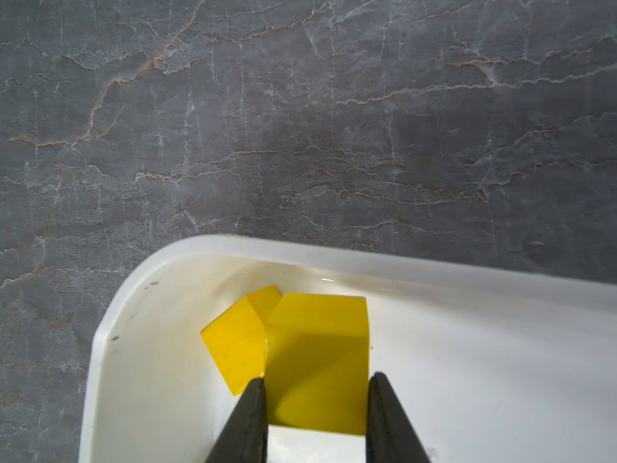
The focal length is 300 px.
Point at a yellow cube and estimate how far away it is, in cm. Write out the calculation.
Pixel: (317, 329)
Endpoints: (266, 361), (368, 366)
Apparent size = √((368 − 266)² + (366 − 361)²) = 102 px
Real size ≈ 2.9 cm
Distance from the camera = focal length × real size / apparent size = 300 × 2.9 / 102 = 8.5 cm
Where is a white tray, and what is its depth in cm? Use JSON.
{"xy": [576, 391], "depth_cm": 12.1}
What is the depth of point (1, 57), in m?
0.226
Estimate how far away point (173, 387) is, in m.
0.149
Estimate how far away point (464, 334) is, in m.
0.133
